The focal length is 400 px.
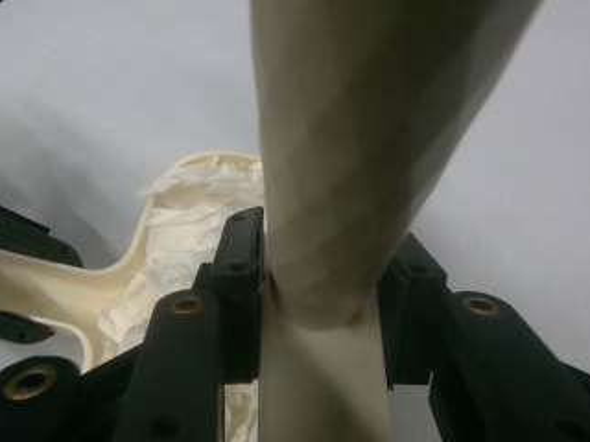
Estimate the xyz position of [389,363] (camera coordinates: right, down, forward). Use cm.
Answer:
(1.9, 2.9, 8.3)

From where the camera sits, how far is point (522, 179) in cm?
21.7

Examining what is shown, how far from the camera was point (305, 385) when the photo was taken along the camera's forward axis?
0.075 meters

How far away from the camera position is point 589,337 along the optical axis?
177 millimetres

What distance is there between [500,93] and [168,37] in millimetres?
227

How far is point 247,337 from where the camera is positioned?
79 mm

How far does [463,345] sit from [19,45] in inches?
14.54

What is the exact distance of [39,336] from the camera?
16.0 cm

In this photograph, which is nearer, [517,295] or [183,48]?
[517,295]

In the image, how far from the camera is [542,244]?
7.84 inches

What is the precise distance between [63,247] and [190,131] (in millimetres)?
104

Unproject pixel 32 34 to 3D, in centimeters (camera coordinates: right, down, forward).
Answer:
(-20.8, -14.8, 30.3)

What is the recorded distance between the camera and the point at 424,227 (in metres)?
0.206

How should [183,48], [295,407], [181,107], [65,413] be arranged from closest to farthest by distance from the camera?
[65,413] < [295,407] < [181,107] < [183,48]

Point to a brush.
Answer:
(351, 139)

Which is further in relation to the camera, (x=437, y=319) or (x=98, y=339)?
(x=98, y=339)

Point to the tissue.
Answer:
[194, 229]

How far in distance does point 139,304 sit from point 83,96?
0.168 meters

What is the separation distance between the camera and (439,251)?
199 millimetres
